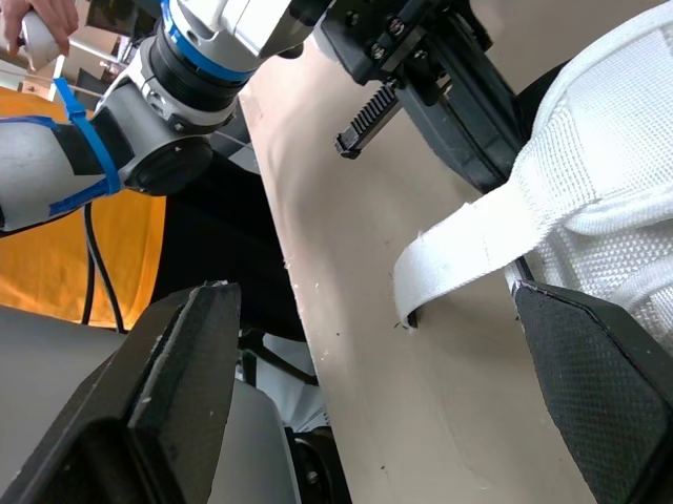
Work out how far the spot at pixel (280, 236) is from the camera's viewpoint. Answer in mm. Digits only.

325

How far from the camera would you say the loose strap located at (473, 247) is? Answer in mm. Digits only.

126

Relative to the camera, is the spot at pixel (74, 168) farther off than the spot at pixel (489, 468)? (yes/no)

Yes.

Estimate the extra distance from the camera to the spot at pixel (302, 285) compared with the spot at pixel (613, 158). Answer in mm. Digits only.

191

Is the separation between the spot at pixel (166, 36) and the camera under 150 millimetres? (yes/no)

No.

What's the depth to the spot at pixel (385, 408)? Answer in mm. Digits only.

200

how far away is the loose strap located at (473, 247) from the spot at pixel (74, 168)
Answer in mm. Digits only.

247

